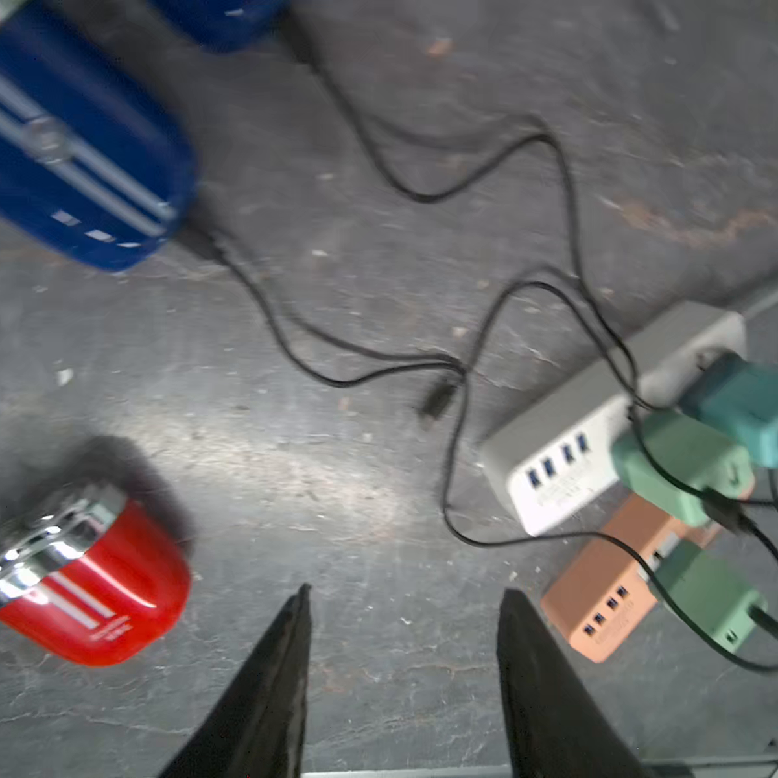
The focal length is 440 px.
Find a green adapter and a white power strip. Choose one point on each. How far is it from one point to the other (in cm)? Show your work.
Green adapter: pixel (703, 585), depth ≈ 26.3 cm
White power strip: pixel (548, 465), depth ≈ 22.3 cm
Difference in the image plane ≈ 13.2 cm
Depth difference = 26.3 − 22.3 = 4.0 cm
Straight-line distance = √(difference in the image plane² + depth difference²) = √(13.2² + 4.0²) = 13.8 cm
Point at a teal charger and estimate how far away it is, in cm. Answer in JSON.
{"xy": [751, 400], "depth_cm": 21.4}
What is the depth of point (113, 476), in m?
0.183
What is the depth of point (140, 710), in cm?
22.2
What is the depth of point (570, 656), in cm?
33.6
